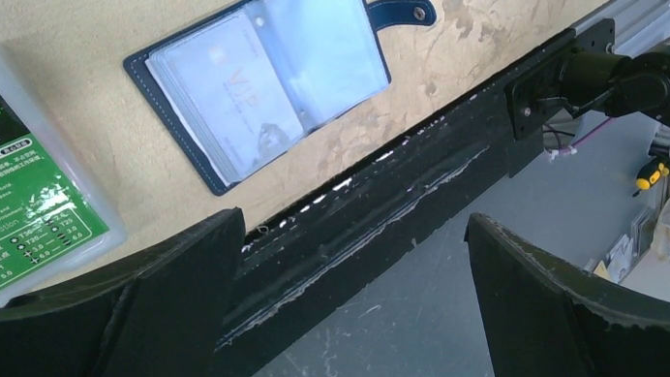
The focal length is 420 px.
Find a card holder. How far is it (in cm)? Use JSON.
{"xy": [259, 74], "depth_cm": 26.4}
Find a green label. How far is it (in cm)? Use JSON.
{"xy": [29, 219], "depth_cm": 18.7}
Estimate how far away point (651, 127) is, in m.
0.688
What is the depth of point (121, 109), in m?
0.233
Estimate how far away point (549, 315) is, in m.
0.081
